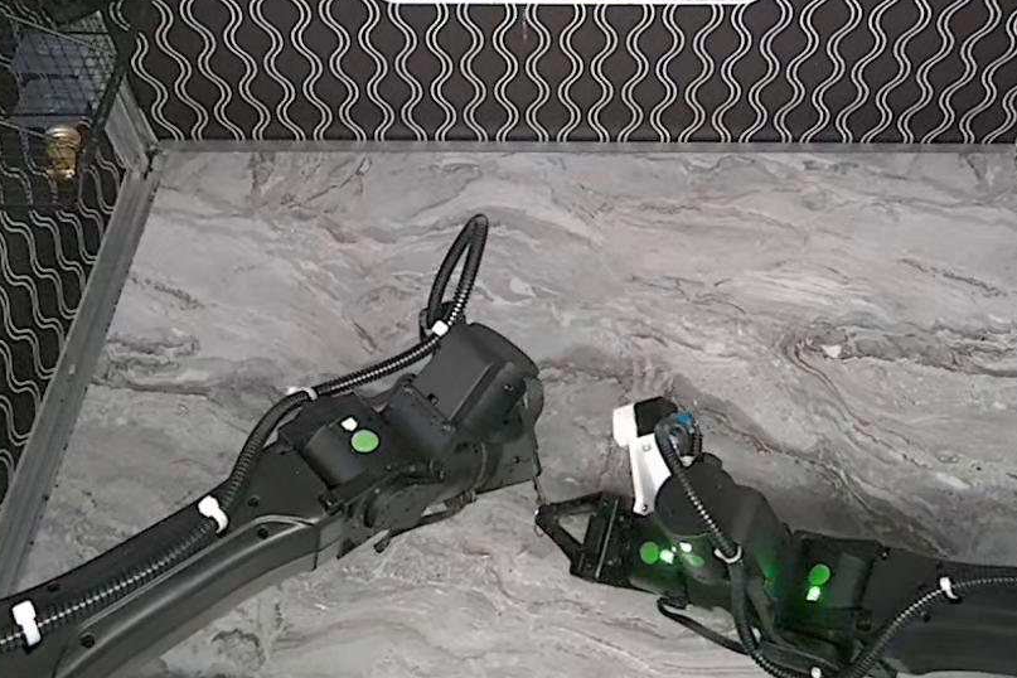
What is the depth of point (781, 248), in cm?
112.4
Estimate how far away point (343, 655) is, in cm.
84.2
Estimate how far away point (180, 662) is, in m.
0.832
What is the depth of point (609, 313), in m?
1.065
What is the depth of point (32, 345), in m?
1.020
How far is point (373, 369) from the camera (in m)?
0.607
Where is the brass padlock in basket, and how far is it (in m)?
(61, 141), 0.821 m
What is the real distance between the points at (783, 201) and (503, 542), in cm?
55.3
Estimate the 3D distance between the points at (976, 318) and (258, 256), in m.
0.831
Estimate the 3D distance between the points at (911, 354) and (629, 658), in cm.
45.5
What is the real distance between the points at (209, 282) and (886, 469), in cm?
76.6
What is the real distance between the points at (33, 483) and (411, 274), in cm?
45.3
